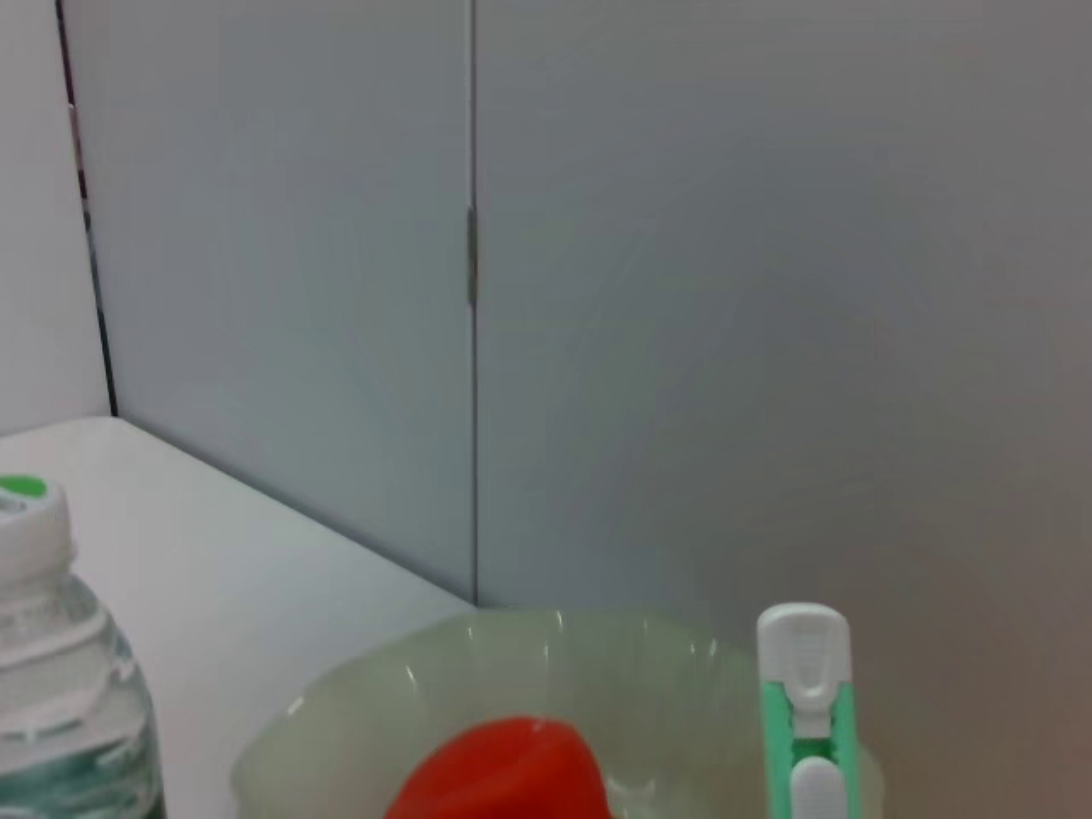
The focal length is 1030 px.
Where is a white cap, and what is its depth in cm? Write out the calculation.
Position in the image: (36, 536)
Opposite edges: (37, 478), (37, 577)
Apparent size = 577 − 478 = 99 px
Actual size ≈ 2.6 cm
Depth = focal length × actual size ÷ apparent size = 1030 × 2.6 ÷ 99 = 27.1 cm
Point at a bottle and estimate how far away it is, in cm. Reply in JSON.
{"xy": [77, 724], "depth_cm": 27.0}
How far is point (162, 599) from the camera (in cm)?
55.6
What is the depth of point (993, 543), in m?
0.35
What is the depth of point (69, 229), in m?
0.75
